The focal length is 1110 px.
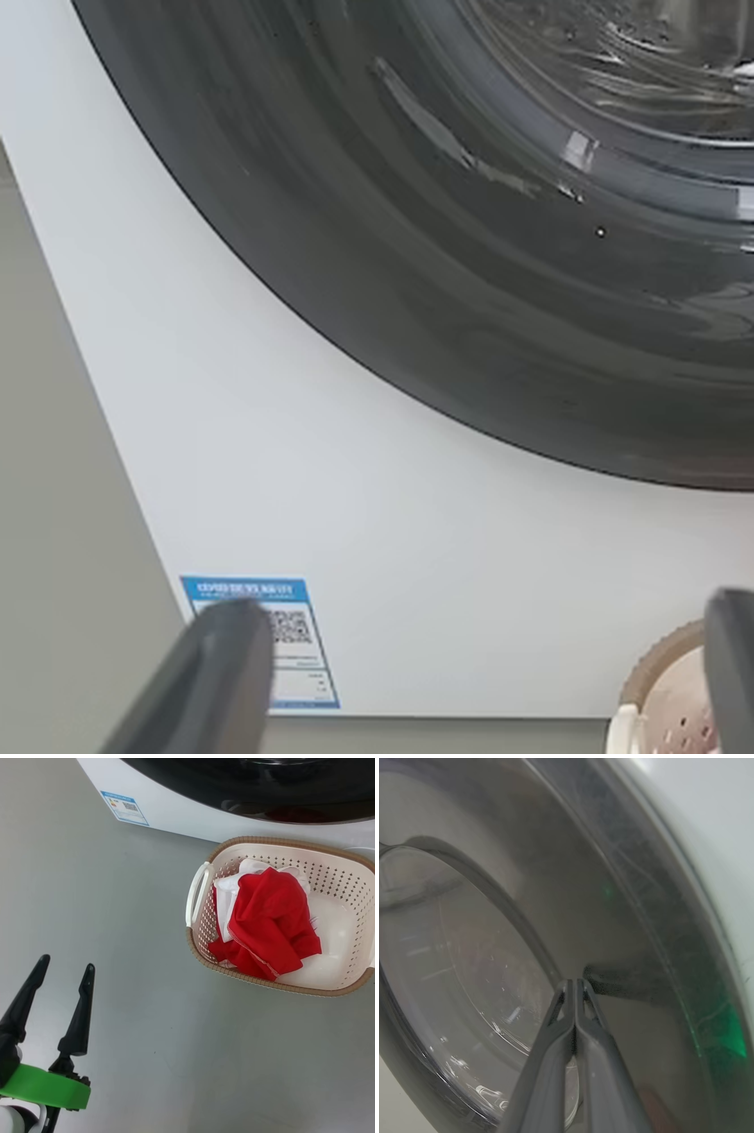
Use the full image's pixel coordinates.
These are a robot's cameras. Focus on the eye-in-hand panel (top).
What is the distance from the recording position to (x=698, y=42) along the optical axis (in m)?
0.444

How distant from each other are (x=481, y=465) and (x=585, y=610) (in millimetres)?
108

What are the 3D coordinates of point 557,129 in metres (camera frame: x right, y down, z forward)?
(0.073, -0.097, 0.453)

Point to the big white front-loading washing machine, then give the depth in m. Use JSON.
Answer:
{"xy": [397, 519], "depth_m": 0.547}

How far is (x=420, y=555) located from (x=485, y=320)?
0.547 ft

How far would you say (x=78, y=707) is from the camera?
72.2cm

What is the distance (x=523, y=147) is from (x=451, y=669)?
0.299m

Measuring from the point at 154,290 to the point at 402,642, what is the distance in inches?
9.30

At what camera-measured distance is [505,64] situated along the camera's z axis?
0.446 meters

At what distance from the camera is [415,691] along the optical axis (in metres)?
0.625

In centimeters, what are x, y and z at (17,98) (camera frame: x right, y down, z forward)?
(-13.6, -10.4, 45.4)

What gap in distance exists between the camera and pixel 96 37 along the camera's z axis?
403mm

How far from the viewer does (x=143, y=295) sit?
0.496 metres

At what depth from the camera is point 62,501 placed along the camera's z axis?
3.004 ft

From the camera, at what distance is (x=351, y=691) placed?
0.635 m
